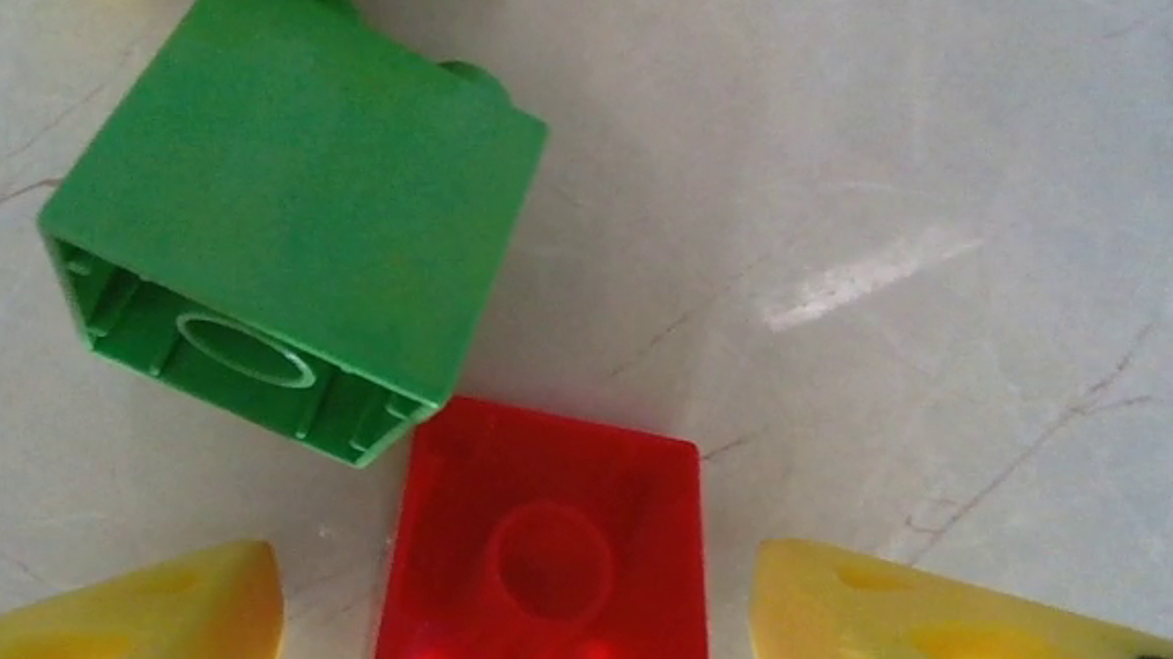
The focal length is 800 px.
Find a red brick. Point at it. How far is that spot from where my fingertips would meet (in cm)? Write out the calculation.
Where the fingertips would meet: pixel (515, 583), depth: about 9.3 cm
Red brick: pixel (541, 594), depth: about 7.6 cm
Forward = object depth - fingertip depth = 7.6 - 9.3 = -1.7 cm
Right of the fingertips: about 0.2 cm
Down from the fingertips: about -0.5 cm
Distance = sqrt(forward^2 + right^2 + down^2) = sqrt((-1.7)^2 + 0.2^2 + (-0.5)^2) = 1.8 cm
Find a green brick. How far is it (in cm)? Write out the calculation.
Position in the image: (296, 217)
Edges: (104, 123), (489, 291)
Size in the image = sqrt((489 - 104)^2 + (291 - 123)^2) = 420 px
Physical size: about 3.3 cm
Distance = focal length * physical size / size in the image = 800 * 3.3 / 420 = 6.3 cm
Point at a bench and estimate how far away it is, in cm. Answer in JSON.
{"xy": [929, 94], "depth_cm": 8.9}
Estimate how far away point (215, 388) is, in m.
0.080
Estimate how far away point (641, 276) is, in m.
0.091
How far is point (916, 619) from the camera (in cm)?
7.0
